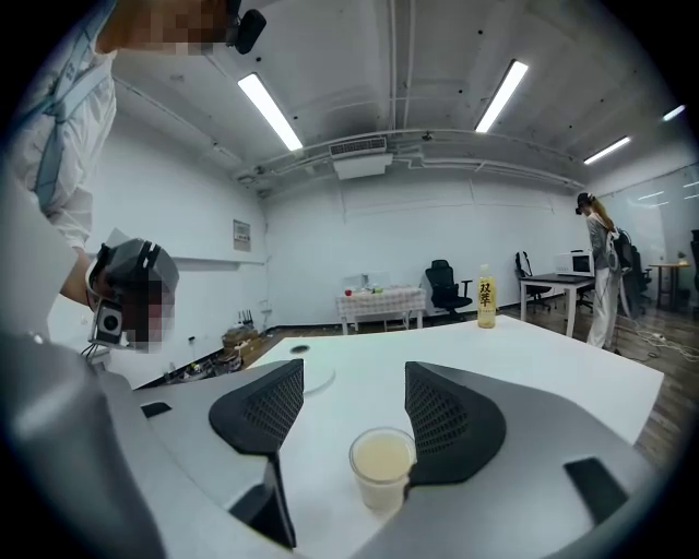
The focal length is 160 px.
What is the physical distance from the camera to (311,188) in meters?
2.94

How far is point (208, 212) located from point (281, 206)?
1.48 metres

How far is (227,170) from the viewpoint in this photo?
205.3cm

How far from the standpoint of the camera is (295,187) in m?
2.92

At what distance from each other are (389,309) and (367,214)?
1849mm

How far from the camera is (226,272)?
223.0 centimetres

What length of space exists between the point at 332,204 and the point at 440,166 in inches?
79.64

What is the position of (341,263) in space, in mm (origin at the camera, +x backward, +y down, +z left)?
(-2949, -313, 178)

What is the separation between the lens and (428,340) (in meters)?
0.45

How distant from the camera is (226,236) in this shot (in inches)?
85.61

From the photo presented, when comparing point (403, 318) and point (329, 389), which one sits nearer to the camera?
point (329, 389)

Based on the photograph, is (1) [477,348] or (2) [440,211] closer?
(1) [477,348]

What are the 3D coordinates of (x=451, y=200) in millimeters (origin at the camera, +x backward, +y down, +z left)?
(-2596, -1497, -1861)

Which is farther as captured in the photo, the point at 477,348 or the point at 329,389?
the point at 477,348

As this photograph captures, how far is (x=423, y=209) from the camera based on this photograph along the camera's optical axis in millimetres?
2689

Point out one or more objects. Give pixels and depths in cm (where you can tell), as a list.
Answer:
- cup (381, 467)
- dish (318, 378): 32.7 cm

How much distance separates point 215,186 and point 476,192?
4538 mm

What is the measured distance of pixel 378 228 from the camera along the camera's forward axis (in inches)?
111.14
